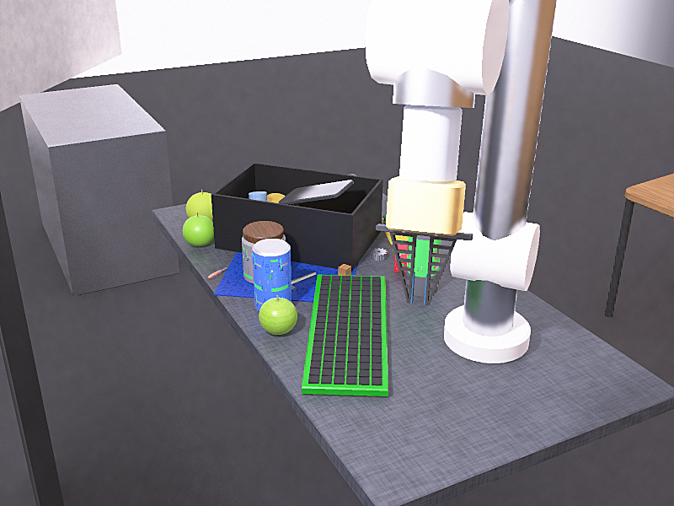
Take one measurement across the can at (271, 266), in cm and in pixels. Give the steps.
Real size: about 10.1 cm
Edge pixels: (270, 238), (273, 297)
Size in the image = sqrt((273 - 270)^2 + (297 - 238)^2) = 59 px
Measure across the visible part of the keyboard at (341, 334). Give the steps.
Real size: about 12.7 cm
Edge pixels: (310, 334), (386, 336)
Size in the image = sqrt((386 - 310)^2 + (336 - 334)^2) = 76 px
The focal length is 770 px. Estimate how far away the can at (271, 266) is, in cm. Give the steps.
Depth = focal length * real size / size in the image = 770 * 10.1 / 59 = 131.8 cm
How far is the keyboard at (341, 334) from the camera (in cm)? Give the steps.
Depth = focal length * real size / size in the image = 770 * 12.7 / 76 = 128.7 cm
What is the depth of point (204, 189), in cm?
365.8
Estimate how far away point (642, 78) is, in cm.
561.4
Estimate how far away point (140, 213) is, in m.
2.73
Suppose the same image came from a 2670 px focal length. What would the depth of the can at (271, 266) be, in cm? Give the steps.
Depth = focal length * real size / size in the image = 2670 * 10.1 / 59 = 457.1 cm
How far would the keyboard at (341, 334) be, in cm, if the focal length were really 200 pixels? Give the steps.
Depth = focal length * real size / size in the image = 200 * 12.7 / 76 = 33.4 cm
